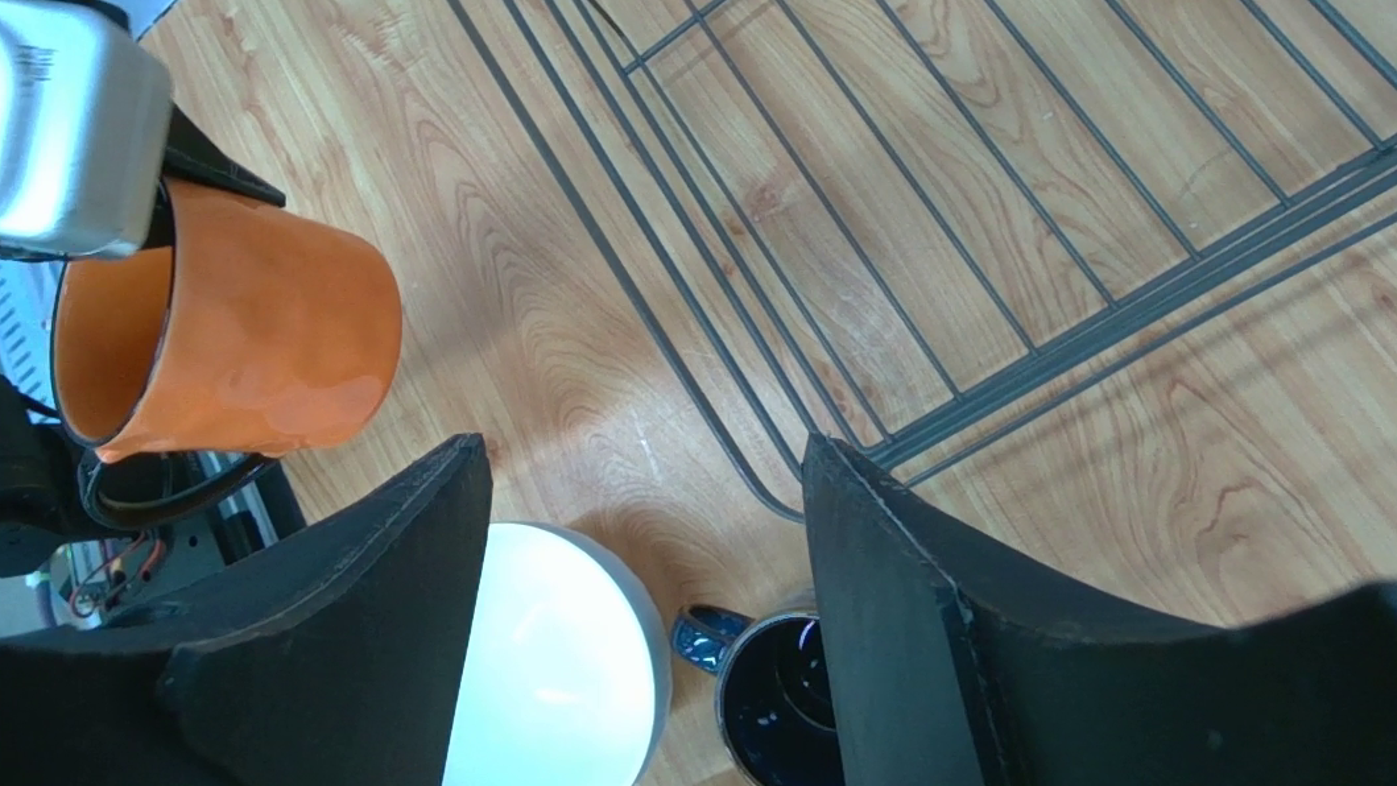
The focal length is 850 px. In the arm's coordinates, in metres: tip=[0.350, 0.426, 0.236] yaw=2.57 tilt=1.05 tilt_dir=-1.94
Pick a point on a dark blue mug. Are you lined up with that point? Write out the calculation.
Dark blue mug: pixel (793, 708)
Where the gripper would land if lowered straight down: (823, 463)
Gap right in the picture ~ -0.006 m
Gap up in the picture ~ -0.085 m
Picture right, in the arm's axes = (cos(yaw), sin(yaw)) = (cos(2.57), sin(2.57)) = (-0.841, 0.541)
Picture up, in the arm's axes = (-sin(yaw), cos(yaw)) = (-0.541, -0.841)
Move = gap right * picture right + gap up * picture up = -0.006 * (-0.841, 0.541) + (-0.085) * (-0.541, -0.841) = (0.051, 0.068) m
New position = tip + move = (0.350, 0.426) + (0.051, 0.068) = (0.401, 0.494) m
Length of the move = sqrt(0.051**2 + 0.068**2) = 0.085 m
Lined up (within 0.02 m)? 0.085 >= 0.02, so no
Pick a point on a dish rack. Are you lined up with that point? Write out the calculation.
Dish rack: pixel (1001, 144)
Where the gripper would land if lowered straight down: (823, 463)
Gap right in the picture ~ 0.074 m
Gap up in the picture ~ 0.124 m
Picture right, in the arm's axes = (cos(yaw), sin(yaw)) = (cos(2.57), sin(2.57)) = (-0.841, 0.541)
Picture up, in the arm's axes = (-sin(yaw), cos(yaw)) = (-0.541, -0.841)
Move = gap right * picture right + gap up * picture up = 0.074 * (-0.841, 0.541) + 0.124 * (-0.541, -0.841) = (-0.129, -0.064) m
New position = tip + move = (0.350, 0.426) + (-0.129, -0.064) = (0.221, 0.362) m
Length of the move = sqrt((-0.129)**2 + (-0.064)**2) = 0.144 m
Lined up (within 0.02 m)? 0.144 >= 0.02, so no
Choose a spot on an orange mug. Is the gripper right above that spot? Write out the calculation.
Orange mug: pixel (248, 342)
Where the gripper would land if lowered straight down: (823, 463)
Gap right in the picture ~ -0.148 m
Gap up in the picture ~ 0.037 m
Picture right, in the arm's axes = (cos(yaw), sin(yaw)) = (cos(2.57), sin(2.57)) = (-0.841, 0.541)
Picture up, in the arm's axes = (-sin(yaw), cos(yaw)) = (-0.541, -0.841)
Move = gap right * picture right + gap up * picture up = -0.148 * (-0.841, 0.541) + 0.037 * (-0.541, -0.841) = (0.104, -0.111) m
New position = tip + move = (0.350, 0.426) + (0.104, -0.111) = (0.454, 0.315) m
Length of the move = sqrt(0.104**2 + (-0.111)**2) = 0.152 m
Lined up (within 0.02 m)? 0.152 >= 0.02, so no
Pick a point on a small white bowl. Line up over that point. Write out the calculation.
Small white bowl: pixel (556, 678)
Where the gripper would land if lowered straight down: (823, 463)
Gap right in the picture ~ -0.124 m
Gap up in the picture ~ -0.095 m
Picture right, in the arm's axes = (cos(yaw), sin(yaw)) = (cos(2.57), sin(2.57)) = (-0.841, 0.541)
Picture up, in the arm's axes = (-sin(yaw), cos(yaw)) = (-0.541, -0.841)
Move = gap right * picture right + gap up * picture up = -0.124 * (-0.841, 0.541) + (-0.095) * (-0.541, -0.841) = (0.156, 0.013) m
New position = tip + move = (0.350, 0.426) + (0.156, 0.013) = (0.506, 0.439) m
Length of the move = sqrt(0.156**2 + 0.013**2) = 0.157 m
Lined up to begin with (within 0.02 m)? 0.157 >= 0.02, so no
